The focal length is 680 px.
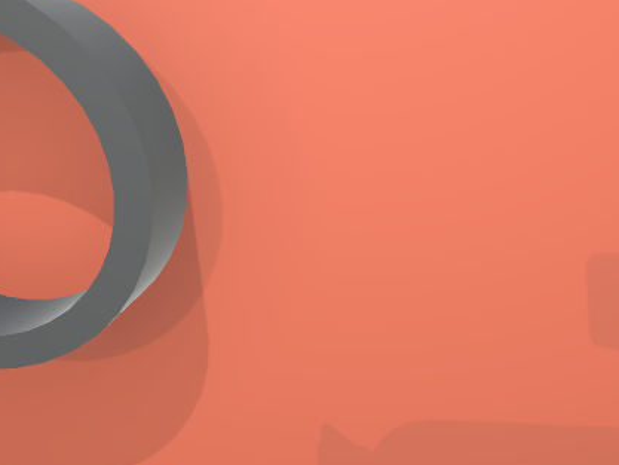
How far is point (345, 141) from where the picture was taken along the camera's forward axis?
0.174 meters

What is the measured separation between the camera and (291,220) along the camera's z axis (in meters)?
0.182

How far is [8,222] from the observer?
7.71 inches

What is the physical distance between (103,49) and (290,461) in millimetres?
124

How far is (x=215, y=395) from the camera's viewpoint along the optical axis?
0.662 feet

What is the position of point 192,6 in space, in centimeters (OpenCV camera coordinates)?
(-2.8, -5.4, 17.1)

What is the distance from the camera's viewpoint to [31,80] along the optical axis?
7.20 inches

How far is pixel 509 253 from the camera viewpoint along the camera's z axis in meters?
0.175

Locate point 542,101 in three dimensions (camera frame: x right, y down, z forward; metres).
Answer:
(0.057, -0.032, 0.163)

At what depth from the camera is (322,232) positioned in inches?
7.17

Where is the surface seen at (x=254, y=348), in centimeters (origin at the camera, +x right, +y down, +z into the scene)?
(-1.5, 3.3, 19.5)

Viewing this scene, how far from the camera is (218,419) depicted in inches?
8.03

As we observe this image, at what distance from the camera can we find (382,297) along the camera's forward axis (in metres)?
0.185
